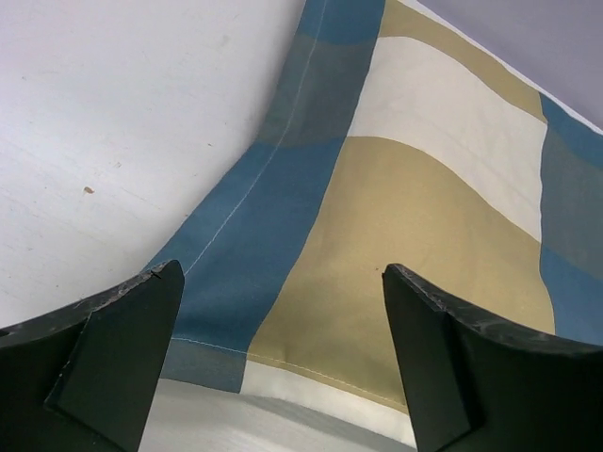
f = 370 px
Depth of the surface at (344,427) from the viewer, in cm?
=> 26.6 cm
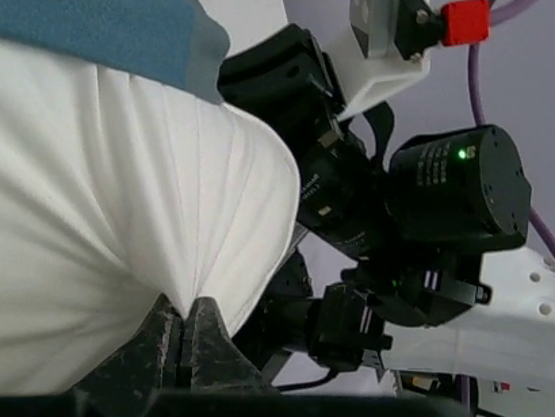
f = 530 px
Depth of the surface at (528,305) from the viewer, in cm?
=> 37.1 cm
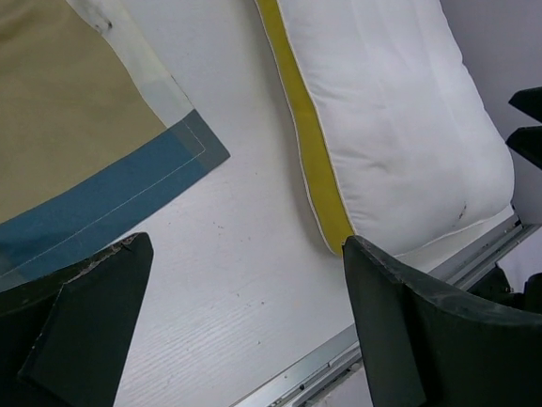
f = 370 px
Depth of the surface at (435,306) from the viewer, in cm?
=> 7.7 cm
